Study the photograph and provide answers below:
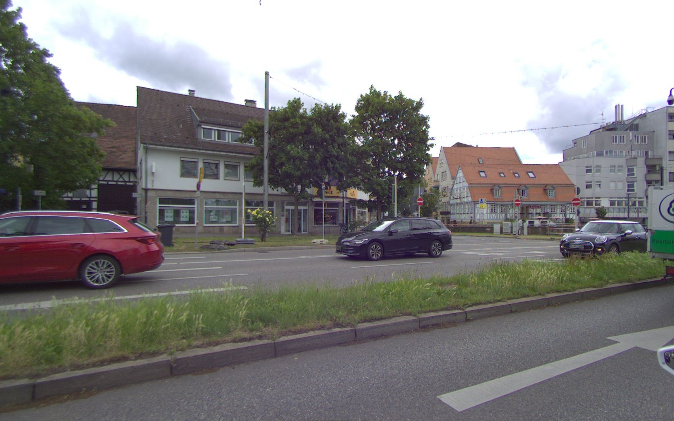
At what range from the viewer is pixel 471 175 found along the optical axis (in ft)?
197

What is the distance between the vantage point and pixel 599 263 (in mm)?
8310

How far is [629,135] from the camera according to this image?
67.5 metres

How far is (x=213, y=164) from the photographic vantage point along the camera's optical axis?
30.1 metres

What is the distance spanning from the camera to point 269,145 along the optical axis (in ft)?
80.3

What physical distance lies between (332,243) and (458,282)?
34.1ft

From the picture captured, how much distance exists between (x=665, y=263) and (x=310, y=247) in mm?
11854

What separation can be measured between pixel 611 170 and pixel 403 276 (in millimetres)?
78898

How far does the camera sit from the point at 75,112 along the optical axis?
65.7ft

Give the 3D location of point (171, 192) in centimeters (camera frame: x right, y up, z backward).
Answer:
(-1280, 154, -2639)

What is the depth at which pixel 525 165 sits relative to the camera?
205ft

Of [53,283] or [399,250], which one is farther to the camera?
[399,250]

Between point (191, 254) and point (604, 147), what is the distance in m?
82.6

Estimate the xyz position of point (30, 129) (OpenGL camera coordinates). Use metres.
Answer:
(-20.36, 5.32, -22.77)

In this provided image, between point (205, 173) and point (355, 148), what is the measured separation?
41.3 feet

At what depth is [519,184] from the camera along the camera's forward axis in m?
58.2

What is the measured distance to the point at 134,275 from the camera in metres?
6.84

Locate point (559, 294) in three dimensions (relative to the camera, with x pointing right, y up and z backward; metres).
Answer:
(3.88, -1.37, -6.09)

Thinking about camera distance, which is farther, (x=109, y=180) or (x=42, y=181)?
(x=109, y=180)

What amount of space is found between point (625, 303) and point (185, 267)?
8.43 metres

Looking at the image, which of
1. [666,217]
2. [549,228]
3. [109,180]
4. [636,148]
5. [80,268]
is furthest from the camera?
[636,148]

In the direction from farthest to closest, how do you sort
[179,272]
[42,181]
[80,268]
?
[42,181] → [179,272] → [80,268]

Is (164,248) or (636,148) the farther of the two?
(636,148)
